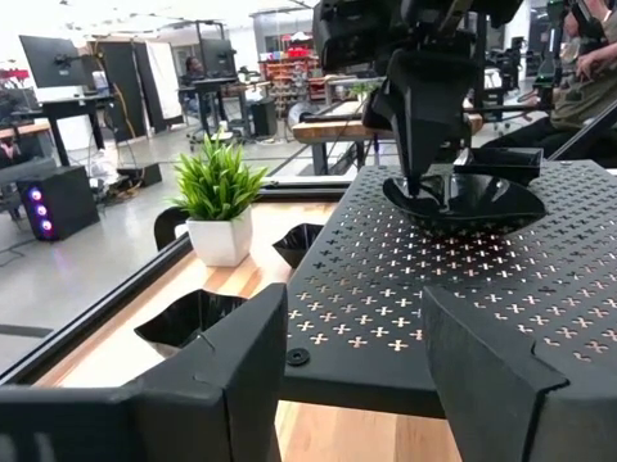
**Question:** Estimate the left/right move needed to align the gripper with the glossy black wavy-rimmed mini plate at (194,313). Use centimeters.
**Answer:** left by 15

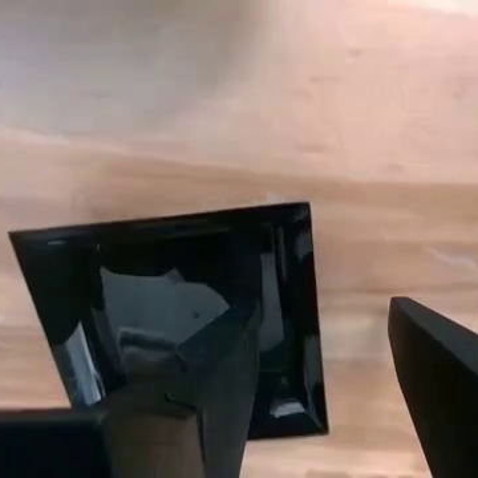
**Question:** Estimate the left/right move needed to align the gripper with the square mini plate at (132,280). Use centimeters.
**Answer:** left by 5

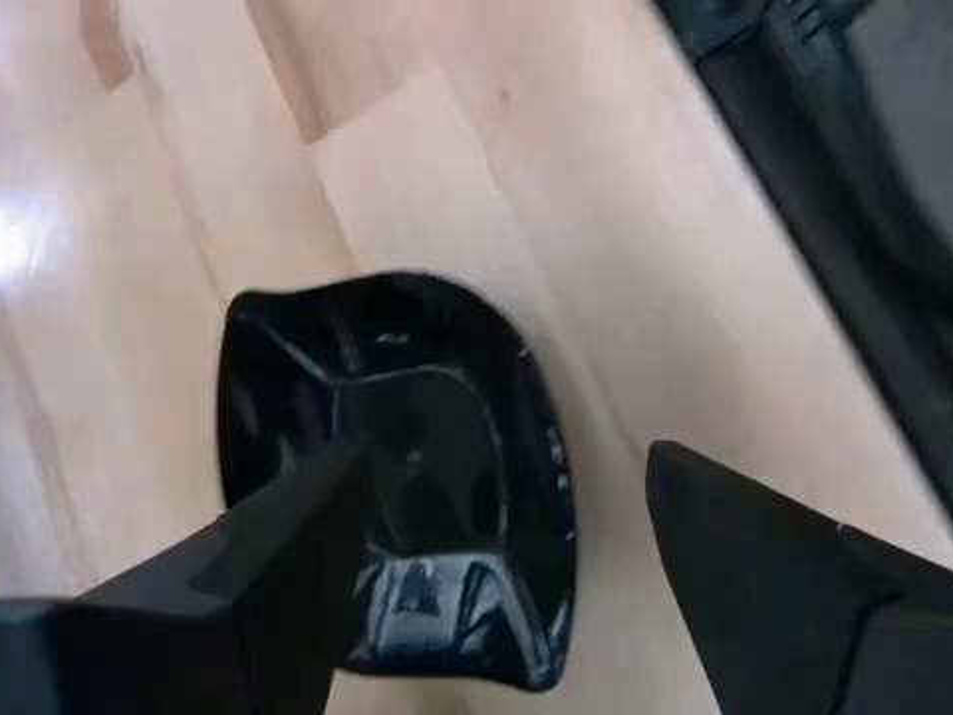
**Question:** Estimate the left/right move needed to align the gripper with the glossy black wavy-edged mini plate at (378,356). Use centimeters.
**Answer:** left by 3

